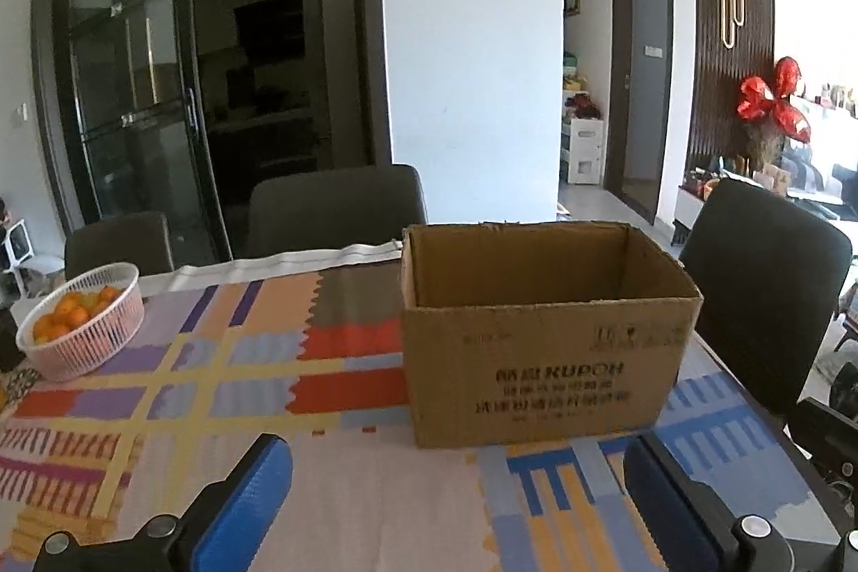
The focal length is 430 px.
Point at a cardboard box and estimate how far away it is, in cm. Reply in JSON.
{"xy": [549, 330], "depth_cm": 28.8}
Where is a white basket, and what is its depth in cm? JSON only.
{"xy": [89, 346], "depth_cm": 42.9}
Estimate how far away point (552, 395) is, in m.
0.327
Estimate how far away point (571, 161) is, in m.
3.389
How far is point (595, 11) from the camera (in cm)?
284.2
